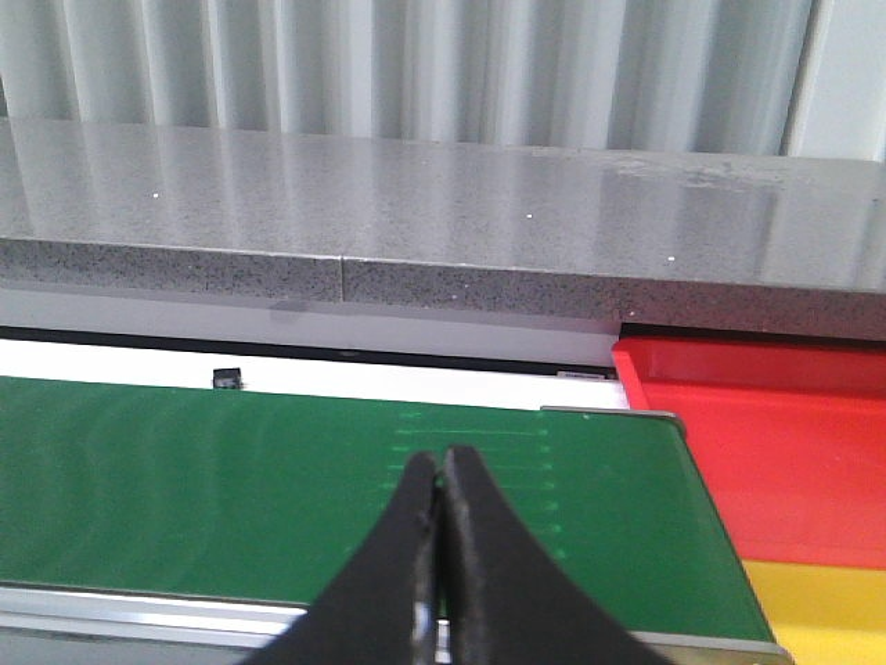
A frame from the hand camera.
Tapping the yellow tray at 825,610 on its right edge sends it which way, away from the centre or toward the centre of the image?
Toward the centre
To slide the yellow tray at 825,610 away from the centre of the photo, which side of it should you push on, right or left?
Left
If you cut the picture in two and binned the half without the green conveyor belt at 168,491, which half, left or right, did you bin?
Right
